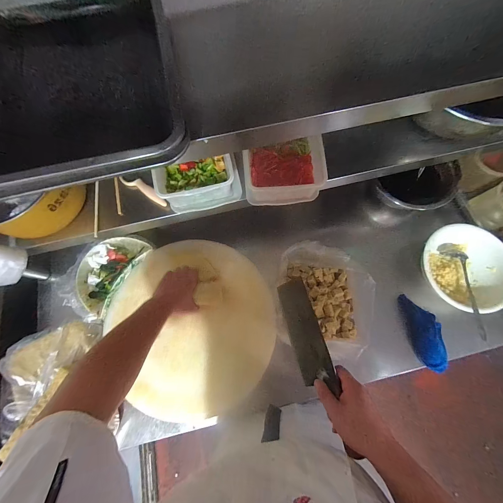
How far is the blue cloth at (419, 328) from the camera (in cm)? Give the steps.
Edges: (409, 299), (433, 371)
Actual span: about 22.2 cm
Apparent span = sqrt((433 - 409)^2 + (371 - 299)^2) = 76 px
Focal length: about 230 px
Distance from the camera = focal length * actual span / apparent span = 230 * 22.2 / 76 = 67.2 cm
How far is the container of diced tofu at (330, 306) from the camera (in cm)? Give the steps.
Edges: (295, 244), (365, 349)
Actual span: about 34.5 cm
Apparent span = sqrt((365 - 295)^2 + (349 - 244)^2) = 126 px
Distance from the camera = focal length * actual span / apparent span = 230 * 34.5 / 126 = 63.0 cm
